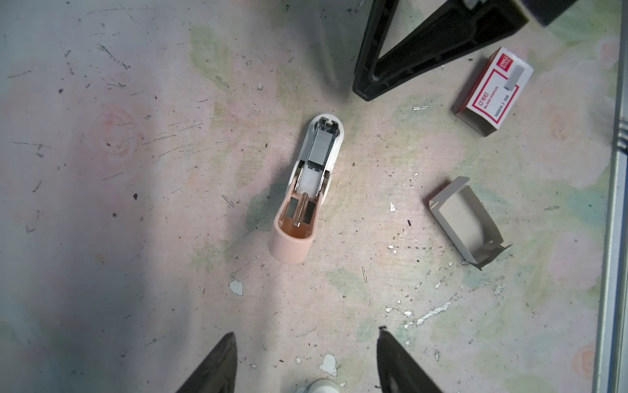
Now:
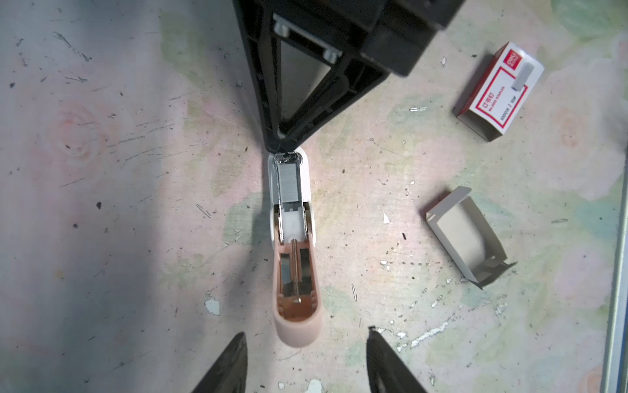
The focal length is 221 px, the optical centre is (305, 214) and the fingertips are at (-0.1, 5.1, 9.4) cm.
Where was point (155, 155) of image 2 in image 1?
[185, 151]
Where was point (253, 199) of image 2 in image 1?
[272, 190]
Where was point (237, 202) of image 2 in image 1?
[258, 193]
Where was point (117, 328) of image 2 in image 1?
[151, 307]
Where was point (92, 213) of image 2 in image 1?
[129, 203]
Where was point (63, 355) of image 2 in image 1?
[103, 332]
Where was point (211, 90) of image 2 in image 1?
[235, 93]
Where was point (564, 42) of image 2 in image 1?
[551, 46]
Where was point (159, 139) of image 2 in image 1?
[188, 137]
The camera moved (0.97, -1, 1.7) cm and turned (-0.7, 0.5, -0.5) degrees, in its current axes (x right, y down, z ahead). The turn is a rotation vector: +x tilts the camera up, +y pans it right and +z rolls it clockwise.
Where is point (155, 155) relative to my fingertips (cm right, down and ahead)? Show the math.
Same point in image 1: (185, 151)
Lens distortion: small
Without the rotation = (185, 151) rotated by (0.7, -0.5, 0.5) degrees = (183, 147)
Disparity in x = 183 - 155 = 28 px
Pixels from centre = 183 - 305 = -122 px
Depth = (focal length * move right - pixels from centre * move ahead) / disparity = (221 * 0.97 - (-122) * 1.7) / 28 = (214.37 - (-207.4)) / 28 = 421.77 / 28 = 15.1 cm
Right of the camera ~ -10.3 cm
Down from the camera ~ -3.8 cm
Offset = (right, down, depth) - fingertips = (-10.3, -3.8, 15.1) - (-0.1, 5.1, 9.4) = (-10.2, -8.9, 5.7) cm
Between the fingers? no
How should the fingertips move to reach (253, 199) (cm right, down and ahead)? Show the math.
Same point in image 1: (272, 190)
Lens distortion: small
Without the rotation = (272, 190) rotated by (0.7, -0.5, 0.5) degrees = (270, 187)
Disparity in x = 270 - 253 = 17 px
Pixels from centre = 270 - 305 = -35 px
Depth = (focal length * move right - pixels from centre * move ahead) / disparity = (221 * 0.97 - (-35) * 1.7) / 17 = (214.37 - (-59.5)) / 17 = 273.87 / 17 = 16.1 cm
Right of the camera = (x - centre x) * depth / focal length = (253 - 305) * 16.1 / 221 = -3.8 cm
Down from the camera = (y - centre y) * depth / focal length = (199 - 214) * 16.1 / 221 = -1.1 cm
Offset = (right, down, depth) - fingertips = (-3.8, -1.1, 16.1) - (-0.1, 5.1, 9.4) = (-3.7, -6.2, 6.7) cm
Between the fingers? no
